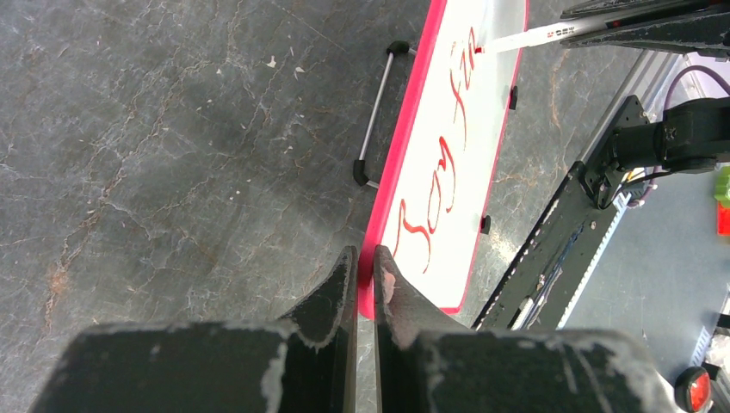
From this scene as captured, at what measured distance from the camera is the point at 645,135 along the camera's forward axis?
511 millimetres

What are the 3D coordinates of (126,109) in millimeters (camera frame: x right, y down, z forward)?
(-182, -73, 274)

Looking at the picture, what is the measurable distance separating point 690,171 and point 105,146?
0.637 meters

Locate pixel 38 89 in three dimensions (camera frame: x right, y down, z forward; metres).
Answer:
(-0.226, -0.080, 0.251)

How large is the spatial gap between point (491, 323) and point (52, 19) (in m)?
0.490

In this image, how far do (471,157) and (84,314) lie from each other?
30.3 centimetres

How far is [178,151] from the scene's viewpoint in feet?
0.952

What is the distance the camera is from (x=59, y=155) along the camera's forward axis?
0.256 metres

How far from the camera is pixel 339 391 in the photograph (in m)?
0.056

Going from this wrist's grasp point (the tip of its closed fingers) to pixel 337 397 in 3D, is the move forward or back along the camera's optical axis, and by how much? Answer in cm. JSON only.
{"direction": "back", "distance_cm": 9.1}

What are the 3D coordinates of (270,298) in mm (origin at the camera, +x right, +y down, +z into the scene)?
(-87, 78, 322)

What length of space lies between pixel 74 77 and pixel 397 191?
260 mm

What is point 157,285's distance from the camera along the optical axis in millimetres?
282

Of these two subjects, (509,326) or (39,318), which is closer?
(39,318)

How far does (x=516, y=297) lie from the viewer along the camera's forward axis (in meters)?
0.464

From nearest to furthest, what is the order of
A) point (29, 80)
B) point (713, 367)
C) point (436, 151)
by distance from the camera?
point (436, 151), point (29, 80), point (713, 367)

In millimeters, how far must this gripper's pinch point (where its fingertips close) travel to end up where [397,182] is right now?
31

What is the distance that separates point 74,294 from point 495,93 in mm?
358

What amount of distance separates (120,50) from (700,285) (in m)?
0.954

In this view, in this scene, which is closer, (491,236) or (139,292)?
(139,292)

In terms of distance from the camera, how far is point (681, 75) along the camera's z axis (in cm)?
67.7

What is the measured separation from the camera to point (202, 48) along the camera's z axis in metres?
0.300

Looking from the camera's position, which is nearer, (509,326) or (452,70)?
(452,70)

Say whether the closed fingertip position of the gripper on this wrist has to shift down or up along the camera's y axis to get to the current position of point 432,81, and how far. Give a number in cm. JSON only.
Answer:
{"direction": "up", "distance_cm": 7.5}

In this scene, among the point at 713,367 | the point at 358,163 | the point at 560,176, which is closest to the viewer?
the point at 358,163

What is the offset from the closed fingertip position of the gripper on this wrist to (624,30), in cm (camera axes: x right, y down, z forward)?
(13.9, -11.4, 4.9)

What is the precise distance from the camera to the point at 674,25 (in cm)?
18.5
